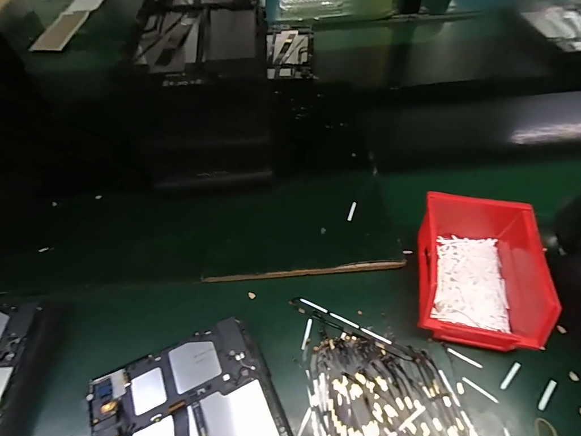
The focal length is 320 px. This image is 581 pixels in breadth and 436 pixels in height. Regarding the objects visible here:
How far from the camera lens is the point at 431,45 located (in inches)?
34.73

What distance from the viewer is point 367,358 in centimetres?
31.9

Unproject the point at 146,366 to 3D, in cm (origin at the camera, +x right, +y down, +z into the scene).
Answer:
(-13.8, 14.2, 30.7)

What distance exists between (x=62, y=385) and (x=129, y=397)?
7.4 centimetres

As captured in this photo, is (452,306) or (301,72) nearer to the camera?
(452,306)

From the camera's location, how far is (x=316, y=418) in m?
0.29

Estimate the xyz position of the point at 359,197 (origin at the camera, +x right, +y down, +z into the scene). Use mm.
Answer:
(92, -27, 428)

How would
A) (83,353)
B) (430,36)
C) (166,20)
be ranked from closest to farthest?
1. (83,353)
2. (166,20)
3. (430,36)

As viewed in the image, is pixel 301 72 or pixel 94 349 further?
pixel 301 72

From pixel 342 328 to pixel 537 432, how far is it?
0.607 ft

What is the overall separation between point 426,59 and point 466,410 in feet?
2.94

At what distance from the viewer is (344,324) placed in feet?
1.12

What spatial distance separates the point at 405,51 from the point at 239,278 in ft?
2.74

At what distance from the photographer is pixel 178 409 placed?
0.28m

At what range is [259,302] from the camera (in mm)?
364

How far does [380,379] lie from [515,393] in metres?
0.12

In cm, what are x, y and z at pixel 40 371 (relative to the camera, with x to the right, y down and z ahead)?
(-24.7, 15.1, 31.7)

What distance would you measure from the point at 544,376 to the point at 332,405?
0.670 feet

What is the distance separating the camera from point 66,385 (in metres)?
0.30

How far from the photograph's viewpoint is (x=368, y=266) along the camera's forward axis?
0.37 m

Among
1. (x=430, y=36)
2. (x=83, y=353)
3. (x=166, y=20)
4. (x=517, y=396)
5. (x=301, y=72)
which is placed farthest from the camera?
(x=430, y=36)

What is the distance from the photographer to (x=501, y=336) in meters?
0.30
